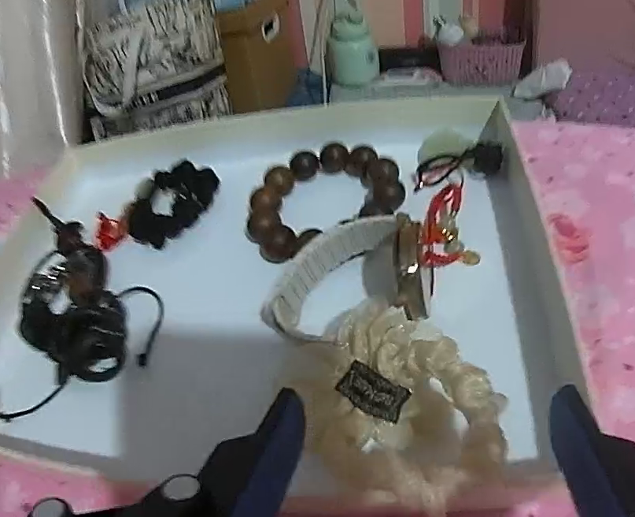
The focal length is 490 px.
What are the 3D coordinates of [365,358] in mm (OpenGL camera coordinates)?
(17, -37, -178)

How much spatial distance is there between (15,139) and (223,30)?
430 mm

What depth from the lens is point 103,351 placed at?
22.9 centimetres

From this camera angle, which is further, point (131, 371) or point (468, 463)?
point (131, 371)

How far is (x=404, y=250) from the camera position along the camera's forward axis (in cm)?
19.8

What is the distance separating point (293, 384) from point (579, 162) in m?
0.216

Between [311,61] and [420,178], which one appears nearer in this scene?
[420,178]

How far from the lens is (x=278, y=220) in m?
0.268

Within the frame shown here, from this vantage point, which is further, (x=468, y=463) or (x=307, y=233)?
(x=307, y=233)

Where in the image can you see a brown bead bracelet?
(322, 206)

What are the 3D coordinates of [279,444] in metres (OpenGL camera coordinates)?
(-0.009, -0.039, -0.097)

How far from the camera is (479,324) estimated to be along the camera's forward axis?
212mm

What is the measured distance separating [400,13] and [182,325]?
1011 millimetres

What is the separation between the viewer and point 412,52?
1.057 m

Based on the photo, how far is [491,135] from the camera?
0.289 meters

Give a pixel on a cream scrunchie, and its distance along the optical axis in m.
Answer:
[416,426], 0.157 m

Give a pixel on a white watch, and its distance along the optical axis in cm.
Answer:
[330, 253], 23.1 cm

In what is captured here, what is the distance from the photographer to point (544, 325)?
19.3cm

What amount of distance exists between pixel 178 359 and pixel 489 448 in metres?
0.158

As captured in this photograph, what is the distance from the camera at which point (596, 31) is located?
80.9 centimetres

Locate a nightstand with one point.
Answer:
(384, 92)

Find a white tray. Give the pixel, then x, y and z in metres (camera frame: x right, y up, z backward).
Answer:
[550,253], at (0.099, 0.002, -0.190)
